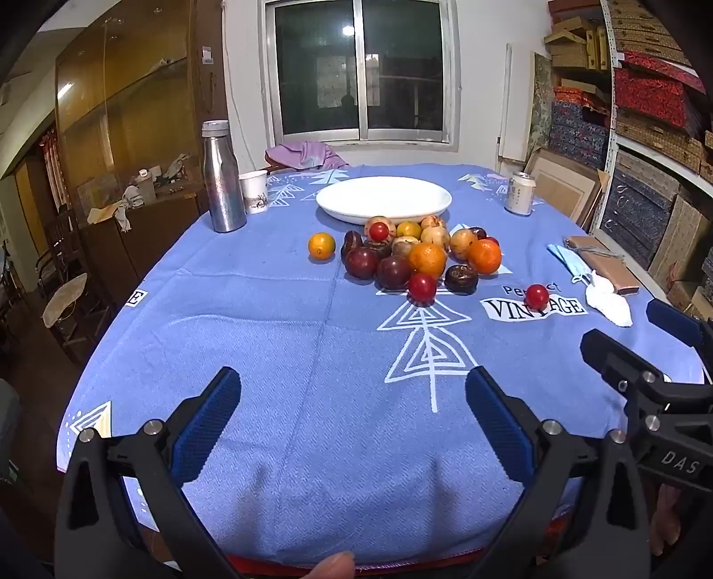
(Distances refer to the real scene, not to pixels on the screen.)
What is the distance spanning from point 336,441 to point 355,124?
1.777 m

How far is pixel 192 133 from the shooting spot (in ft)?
3.238

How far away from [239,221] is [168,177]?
1.303 meters

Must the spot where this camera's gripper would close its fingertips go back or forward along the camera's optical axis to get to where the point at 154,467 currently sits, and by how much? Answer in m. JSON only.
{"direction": "back", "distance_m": 0.085}

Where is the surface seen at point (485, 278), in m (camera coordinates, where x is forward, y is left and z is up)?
(0.331, -0.176, 0.020)

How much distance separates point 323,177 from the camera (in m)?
0.726

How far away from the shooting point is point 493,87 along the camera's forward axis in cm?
116.3

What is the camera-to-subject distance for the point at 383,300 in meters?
0.304

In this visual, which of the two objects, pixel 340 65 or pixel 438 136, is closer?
pixel 340 65

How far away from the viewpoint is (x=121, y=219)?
3.410ft

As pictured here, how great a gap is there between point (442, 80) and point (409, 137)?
1.576ft

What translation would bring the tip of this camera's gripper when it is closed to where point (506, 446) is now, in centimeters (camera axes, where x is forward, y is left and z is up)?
(-6.3, -5.0, -1.5)

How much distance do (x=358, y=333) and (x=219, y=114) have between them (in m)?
1.566

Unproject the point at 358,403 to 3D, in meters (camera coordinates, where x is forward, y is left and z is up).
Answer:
(0.200, -0.005, -0.085)

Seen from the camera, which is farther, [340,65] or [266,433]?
[340,65]

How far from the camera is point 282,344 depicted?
0.252 metres

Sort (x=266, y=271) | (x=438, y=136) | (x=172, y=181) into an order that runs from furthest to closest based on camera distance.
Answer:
(x=438, y=136) > (x=172, y=181) > (x=266, y=271)

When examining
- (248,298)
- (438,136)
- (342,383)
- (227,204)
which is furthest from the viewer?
(438,136)

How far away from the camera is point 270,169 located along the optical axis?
1.277m

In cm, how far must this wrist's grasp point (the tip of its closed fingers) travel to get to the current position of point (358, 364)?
10.4

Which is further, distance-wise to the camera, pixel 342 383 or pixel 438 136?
pixel 438 136

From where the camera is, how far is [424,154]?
1496 mm

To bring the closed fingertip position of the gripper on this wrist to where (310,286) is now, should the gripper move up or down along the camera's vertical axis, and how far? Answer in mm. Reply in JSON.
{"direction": "up", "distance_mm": 43}

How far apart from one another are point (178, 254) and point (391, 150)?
1.455 metres

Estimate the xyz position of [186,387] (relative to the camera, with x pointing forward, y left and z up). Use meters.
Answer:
(0.207, 0.152, -0.087)

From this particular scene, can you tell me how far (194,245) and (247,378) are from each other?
334 millimetres

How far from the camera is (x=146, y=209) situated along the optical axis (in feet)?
3.424
